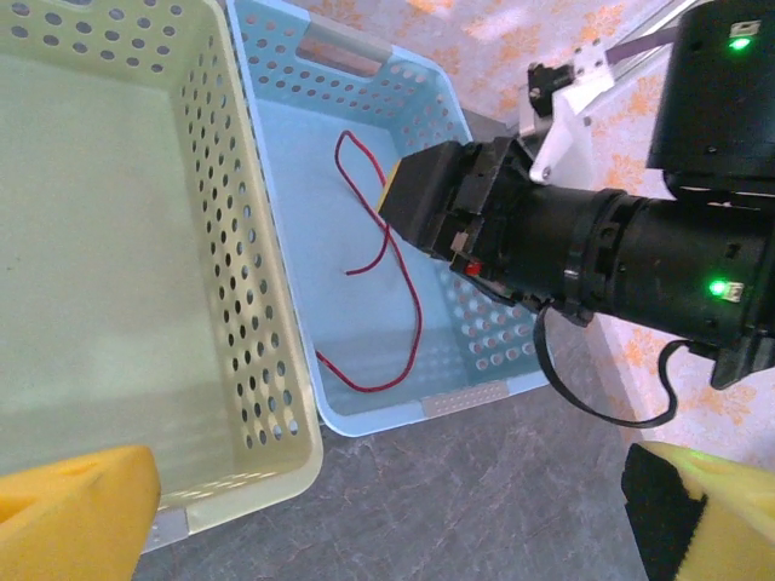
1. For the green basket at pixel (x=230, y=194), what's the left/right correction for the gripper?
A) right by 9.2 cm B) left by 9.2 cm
B
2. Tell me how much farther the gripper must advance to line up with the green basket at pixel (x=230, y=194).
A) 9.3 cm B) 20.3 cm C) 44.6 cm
B
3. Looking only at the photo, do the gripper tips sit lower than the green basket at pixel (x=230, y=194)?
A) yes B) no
A
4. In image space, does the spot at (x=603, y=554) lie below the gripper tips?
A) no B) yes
B
